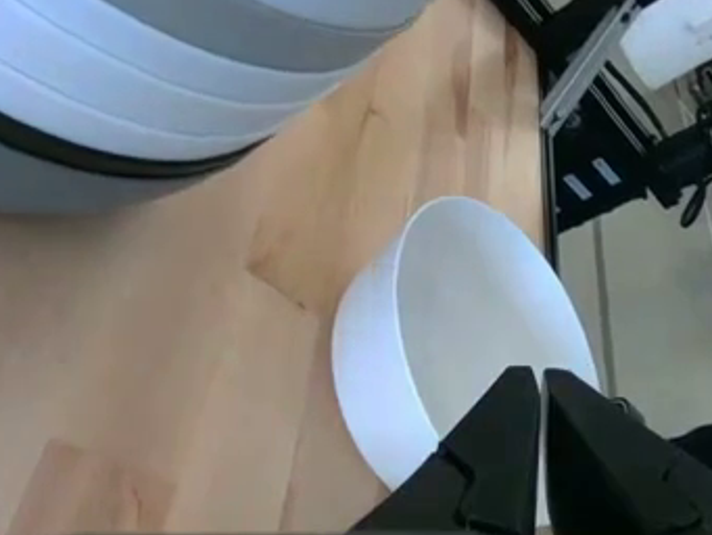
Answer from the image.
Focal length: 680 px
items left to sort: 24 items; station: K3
Depth to the spot at (616, 291), please.

The camera is 84.8 inches from the spot at (616, 291).

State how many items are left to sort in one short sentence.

There are 24 items left to sort.

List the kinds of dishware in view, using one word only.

Bowls

From the camera, how far is the spot at (65, 345)?

About 9.3 inches from the camera.

Please tell me the depth of the single white bowl seen at (439, 347) as seen from the camera.

I'd say 14.6 inches.

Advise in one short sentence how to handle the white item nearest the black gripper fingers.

Pinch it gently by the rim and keep it steady while lifting.

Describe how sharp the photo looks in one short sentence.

The photo looks somewhat soft and slightly blurry.

